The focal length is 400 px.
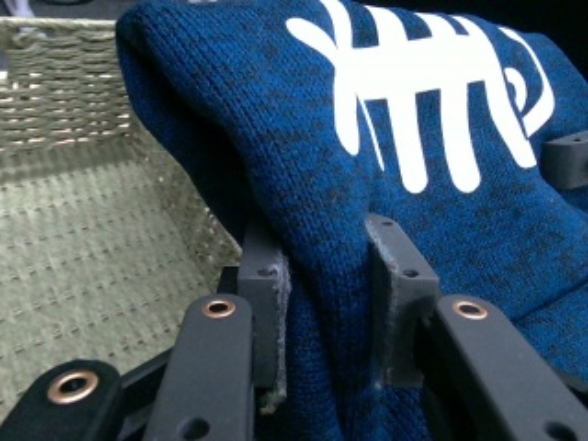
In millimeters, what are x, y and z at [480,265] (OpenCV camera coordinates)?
(58, 14, 124)

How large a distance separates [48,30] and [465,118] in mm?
273

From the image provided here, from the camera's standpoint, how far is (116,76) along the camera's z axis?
31.7 cm

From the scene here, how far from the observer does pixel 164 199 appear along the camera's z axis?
13.56 inches

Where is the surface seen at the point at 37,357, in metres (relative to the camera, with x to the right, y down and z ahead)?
(-0.159, 0.085, 0.242)

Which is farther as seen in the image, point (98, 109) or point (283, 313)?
point (98, 109)

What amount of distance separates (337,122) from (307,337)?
0.160ft

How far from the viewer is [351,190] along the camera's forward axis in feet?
0.293

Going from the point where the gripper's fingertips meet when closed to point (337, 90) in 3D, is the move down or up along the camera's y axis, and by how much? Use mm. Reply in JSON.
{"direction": "up", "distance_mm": 38}

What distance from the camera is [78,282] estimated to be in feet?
0.913

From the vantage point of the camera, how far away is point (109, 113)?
0.341m

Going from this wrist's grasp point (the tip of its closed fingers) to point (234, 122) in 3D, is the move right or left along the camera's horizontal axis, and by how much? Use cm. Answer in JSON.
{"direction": "left", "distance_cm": 1.9}

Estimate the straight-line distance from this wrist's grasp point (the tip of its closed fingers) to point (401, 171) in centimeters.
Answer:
3.3

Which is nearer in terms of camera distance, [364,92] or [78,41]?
[364,92]

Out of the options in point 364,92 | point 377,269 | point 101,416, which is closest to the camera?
point 101,416

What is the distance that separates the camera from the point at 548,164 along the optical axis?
18.3 cm

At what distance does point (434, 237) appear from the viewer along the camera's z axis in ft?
0.391

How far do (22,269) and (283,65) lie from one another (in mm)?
268

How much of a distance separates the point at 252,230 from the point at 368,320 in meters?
0.034

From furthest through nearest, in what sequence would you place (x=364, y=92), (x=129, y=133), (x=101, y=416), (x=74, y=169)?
(x=129, y=133) → (x=74, y=169) → (x=364, y=92) → (x=101, y=416)

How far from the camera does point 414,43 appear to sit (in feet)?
0.420

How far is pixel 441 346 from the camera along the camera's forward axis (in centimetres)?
6.5

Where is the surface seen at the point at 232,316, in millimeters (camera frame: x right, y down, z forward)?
(-11, 16, 68)

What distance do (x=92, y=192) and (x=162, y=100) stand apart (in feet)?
0.875

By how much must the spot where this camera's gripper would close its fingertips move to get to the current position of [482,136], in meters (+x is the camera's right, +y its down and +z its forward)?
(0.059, -0.037, 0.028)

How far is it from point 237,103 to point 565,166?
0.528 feet
